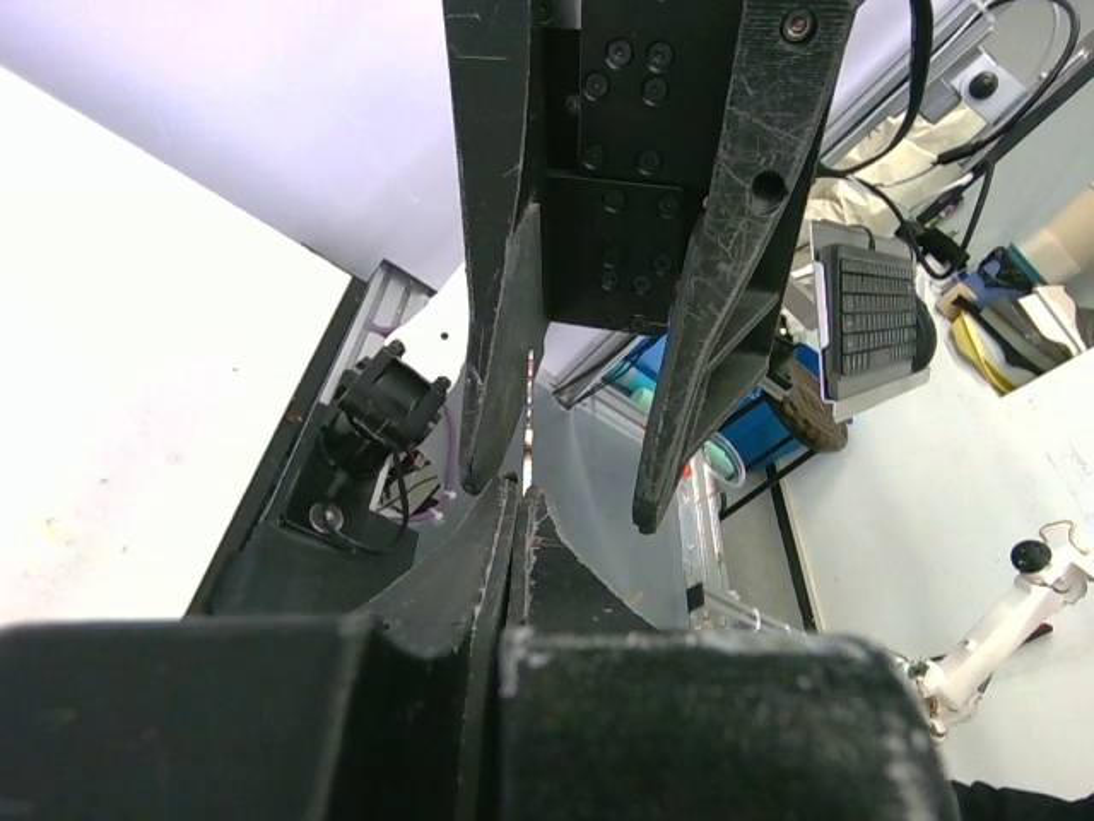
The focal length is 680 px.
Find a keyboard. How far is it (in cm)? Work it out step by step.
Position in the image: (867, 283)
Endpoints: (866, 250), (872, 387)
Size in pixels = sqrt((872 - 866)^2 + (387 - 250)^2) = 137 px
Real size ≈ 14.4 cm
Distance from the camera = focal length * real size / size in pixels = 680 * 14.4 / 137 = 71.5 cm
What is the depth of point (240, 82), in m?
0.699
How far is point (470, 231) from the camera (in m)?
0.160
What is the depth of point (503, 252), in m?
0.158
